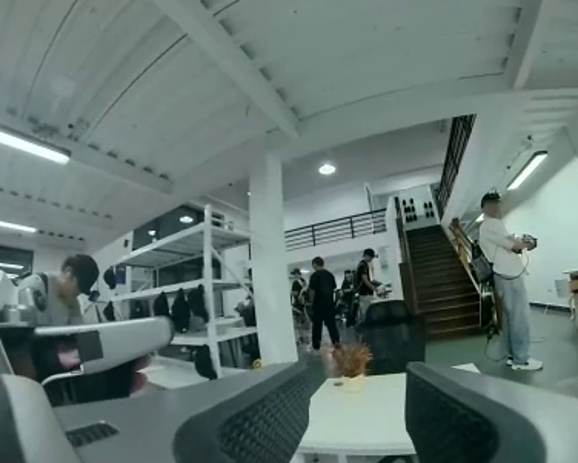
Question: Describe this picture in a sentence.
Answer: Several people are standing in a large indoor space with white walls, a staircase, a white shelving unit and a white table, with dark gripper jaws in the foreground.

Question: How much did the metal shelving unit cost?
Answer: The photo doesn't show what the shelving cost, so I can't tell.

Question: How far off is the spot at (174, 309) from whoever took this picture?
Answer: about 1.74 metres

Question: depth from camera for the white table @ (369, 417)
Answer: about 0.69 metres

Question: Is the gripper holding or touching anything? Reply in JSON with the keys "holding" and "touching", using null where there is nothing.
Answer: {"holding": null, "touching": null}

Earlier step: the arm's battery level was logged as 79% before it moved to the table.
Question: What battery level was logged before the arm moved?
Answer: The logged battery level was 79%.

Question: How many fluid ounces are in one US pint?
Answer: 16 US fluid ounces

